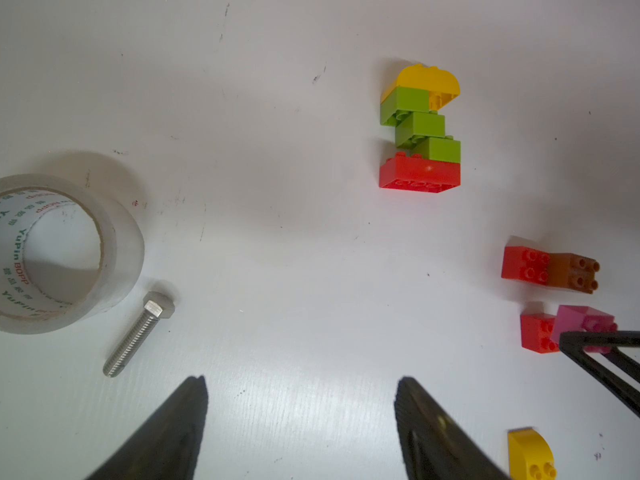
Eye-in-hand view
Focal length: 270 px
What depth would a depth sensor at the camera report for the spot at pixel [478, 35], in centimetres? around 30.5 cm
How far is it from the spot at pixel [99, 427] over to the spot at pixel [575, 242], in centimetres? around 49.3 cm
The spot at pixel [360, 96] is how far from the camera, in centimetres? around 26.6 cm
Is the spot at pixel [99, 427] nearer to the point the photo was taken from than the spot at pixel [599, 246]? yep
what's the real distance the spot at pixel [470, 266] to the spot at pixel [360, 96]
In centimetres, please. around 19.5 cm
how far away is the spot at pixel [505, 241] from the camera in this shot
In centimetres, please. around 29.9 cm
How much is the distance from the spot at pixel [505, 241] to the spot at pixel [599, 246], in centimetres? around 12.7 cm
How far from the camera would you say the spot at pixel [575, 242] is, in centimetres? around 32.1 cm
